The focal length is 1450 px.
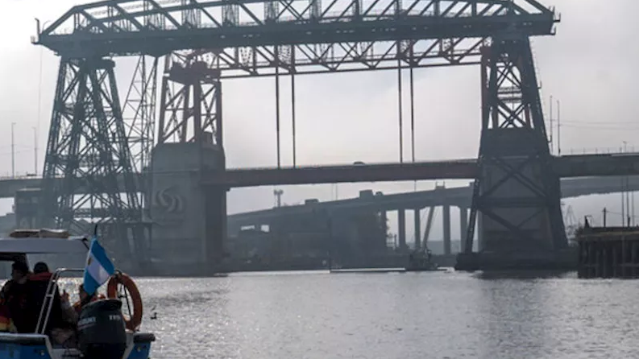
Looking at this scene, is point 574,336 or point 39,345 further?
point 574,336

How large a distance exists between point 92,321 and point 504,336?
20.3 metres

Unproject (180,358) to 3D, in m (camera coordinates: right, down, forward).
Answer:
(-3.68, 4.74, 38.16)

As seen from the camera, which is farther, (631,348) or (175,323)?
(175,323)

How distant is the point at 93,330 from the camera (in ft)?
93.5

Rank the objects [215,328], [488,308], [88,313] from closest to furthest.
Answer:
1. [88,313]
2. [215,328]
3. [488,308]

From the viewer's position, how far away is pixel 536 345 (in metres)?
42.0

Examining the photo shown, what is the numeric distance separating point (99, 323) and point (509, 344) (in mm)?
17436

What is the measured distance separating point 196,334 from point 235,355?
9.79 meters

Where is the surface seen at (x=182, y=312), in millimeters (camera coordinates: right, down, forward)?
(-6177, 6019, 65241)

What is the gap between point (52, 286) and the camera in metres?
29.1

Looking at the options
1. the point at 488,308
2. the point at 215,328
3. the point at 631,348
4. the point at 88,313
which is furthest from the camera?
the point at 488,308

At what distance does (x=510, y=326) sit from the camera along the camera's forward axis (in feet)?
168

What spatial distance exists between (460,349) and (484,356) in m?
2.70

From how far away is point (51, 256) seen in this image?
36261 mm

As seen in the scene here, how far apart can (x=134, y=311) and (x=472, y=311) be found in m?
33.5

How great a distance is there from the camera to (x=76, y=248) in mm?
30611

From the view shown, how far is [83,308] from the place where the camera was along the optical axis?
28.9 metres

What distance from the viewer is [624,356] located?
37872 millimetres

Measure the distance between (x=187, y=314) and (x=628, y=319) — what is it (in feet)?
64.3

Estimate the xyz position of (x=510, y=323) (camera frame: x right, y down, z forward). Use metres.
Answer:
(6.94, 5.24, 53.21)

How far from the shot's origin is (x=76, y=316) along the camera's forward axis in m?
29.7

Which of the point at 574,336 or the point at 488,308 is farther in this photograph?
the point at 488,308
